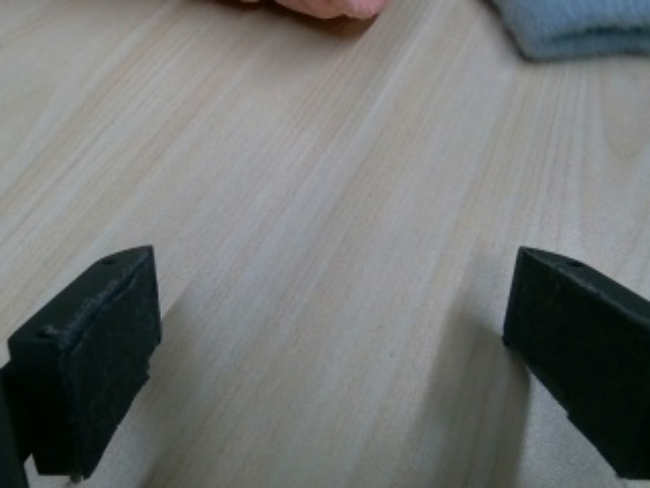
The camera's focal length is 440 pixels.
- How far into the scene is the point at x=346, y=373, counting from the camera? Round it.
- The z-distance from the camera to the point at x=346, y=373 is 10 cm.
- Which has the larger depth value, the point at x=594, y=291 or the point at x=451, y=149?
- Of the two, the point at x=594, y=291 and the point at x=451, y=149, the farther is the point at x=451, y=149.
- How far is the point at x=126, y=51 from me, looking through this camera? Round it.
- The distance from the camera to the point at x=126, y=51 is 14 cm.
